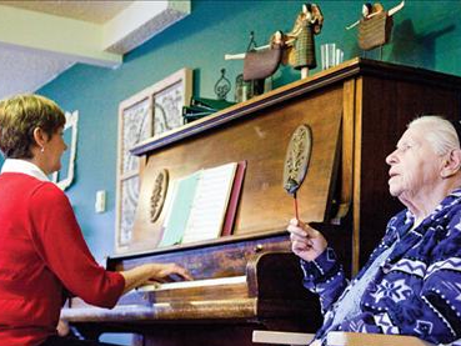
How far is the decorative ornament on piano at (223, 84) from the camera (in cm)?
396.5
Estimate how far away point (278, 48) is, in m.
3.180
